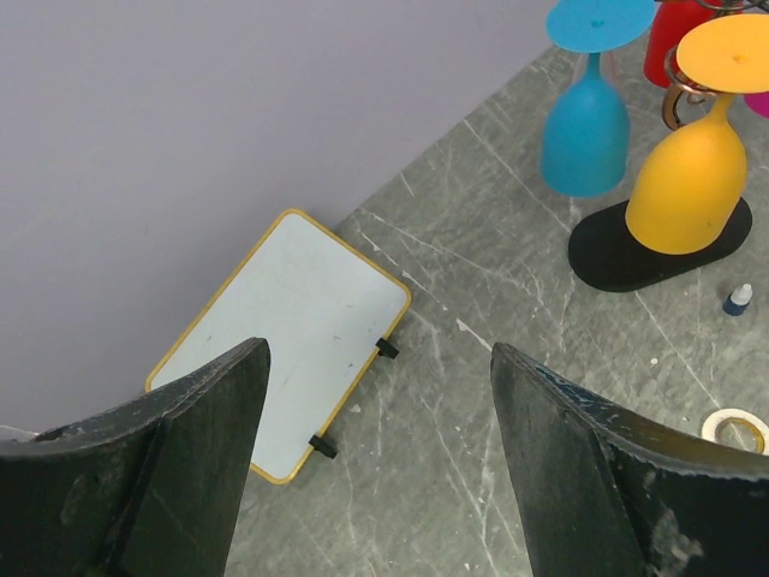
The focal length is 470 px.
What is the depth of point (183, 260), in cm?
64.4
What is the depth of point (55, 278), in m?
0.550
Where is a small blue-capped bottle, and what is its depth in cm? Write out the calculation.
Location: (738, 301)
Edge pixels: (728, 313), (751, 286)
Apparent size = √((751 - 728)² + (313 - 286)²) = 35 px
Actual size ≈ 4.1 cm
Distance = focal length · actual size / apparent size = 470 · 4.1 / 35 = 55.1 cm
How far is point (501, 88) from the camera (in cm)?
82.8
